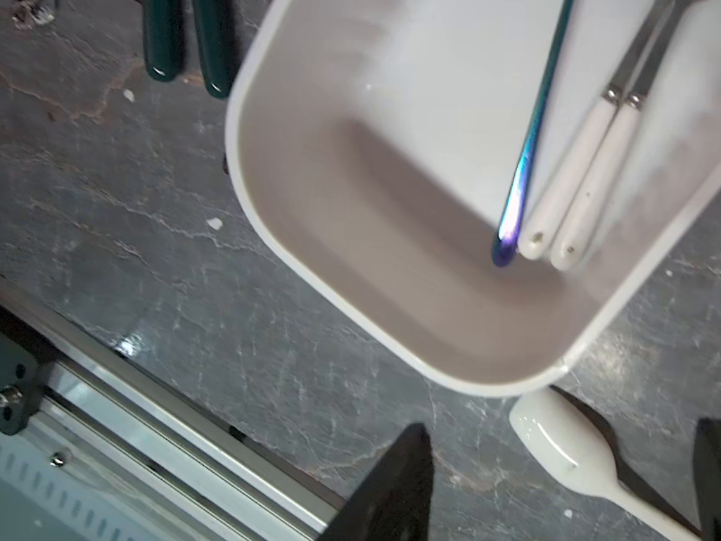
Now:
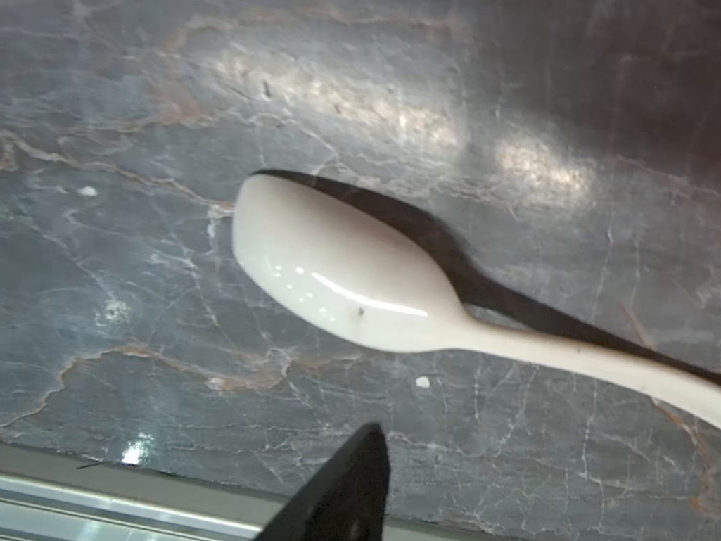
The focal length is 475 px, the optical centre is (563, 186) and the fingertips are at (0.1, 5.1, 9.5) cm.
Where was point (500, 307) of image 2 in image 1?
[627, 482]
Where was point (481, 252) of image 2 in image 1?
[627, 449]
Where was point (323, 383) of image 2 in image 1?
[513, 497]
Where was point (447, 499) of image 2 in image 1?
out of view
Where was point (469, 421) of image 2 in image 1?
out of view
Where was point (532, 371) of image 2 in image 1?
[632, 525]
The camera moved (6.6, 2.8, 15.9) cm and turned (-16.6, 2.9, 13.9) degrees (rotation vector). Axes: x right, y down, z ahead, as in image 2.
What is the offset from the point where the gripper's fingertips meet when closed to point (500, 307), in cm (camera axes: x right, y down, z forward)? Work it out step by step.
In image 1: (627, 482)
Lens distortion: small
Corrected for the turn = (627, 482) rotated by (16.6, -2.9, -13.9) degrees = (642, 298)
Parallax in x = 642 - 500 = 142 px
Pixels from centre = 642 - 563 = 79 px
Depth = (focal length · move right - pixels from centre · move ahead) / parallax = (475 · 6.6 - 79 · 15.9) / 142 = (3135 - 1256.1) / 142 = 1878.9 / 142 = 13.2 cm
Right of the camera ≈ -1.7 cm
Down from the camera ≈ 3.2 cm
Offset = (right, down, depth) - fingertips = (-1.7, 3.2, 13.2) - (0.1, 5.1, 9.5) = (-1.8, -1.9, 3.7) cm
Between the fingers? no
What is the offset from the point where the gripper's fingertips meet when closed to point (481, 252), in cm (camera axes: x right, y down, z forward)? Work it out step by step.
In image 1: (627, 449)
Lens distortion: small
Corrected for the turn = (627, 449) rotated by (16.6, -2.9, -13.9) degrees = (637, 273)
Parallax in x = 637 - 481 = 156 px
Pixels from centre = 637 - 563 = 74 px
Depth = (focal length · move right - pixels from centre · move ahead) / parallax = (475 · 6.6 - 74 · 15.9) / 156 = (3135 - 1176.6) / 156 = 1958.4 / 156 = 12.6 cm
Right of the camera = (x - centre x) · depth / focal length = (481 - 563) · 12.6 / 475 = -2.2 cm
Down from the camera = (y - centre y) · depth / focal length = (252 - 186) · 12.6 / 475 = 1.8 cm
Offset = (right, down, depth) - fingertips = (-2.2, 1.8, 12.6) - (0.1, 5.1, 9.5) = (-2.3, -3.3, 3.1) cm
Between the fingers? no
